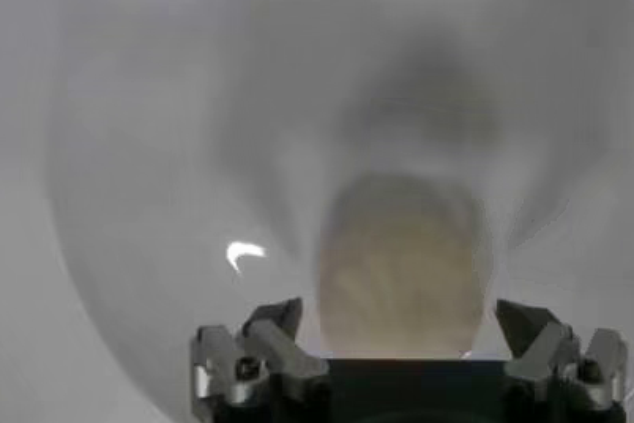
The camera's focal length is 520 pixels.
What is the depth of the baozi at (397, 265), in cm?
26.3
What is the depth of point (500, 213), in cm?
26.7
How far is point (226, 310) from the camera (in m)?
0.257
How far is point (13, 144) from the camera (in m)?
0.252
